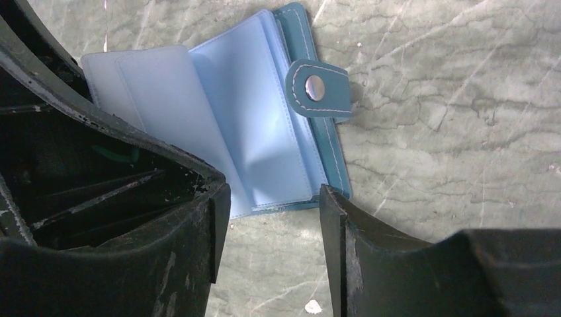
How far ahead of the fingertips is the card holder at (215, 97), measured along the gripper's pointing direction?
Options: 1 in | 3 in | 6 in | 2 in
-> 2 in
Please say if the card holder at (215, 97) is on the left or right of the tool.
Options: right | left
-> left
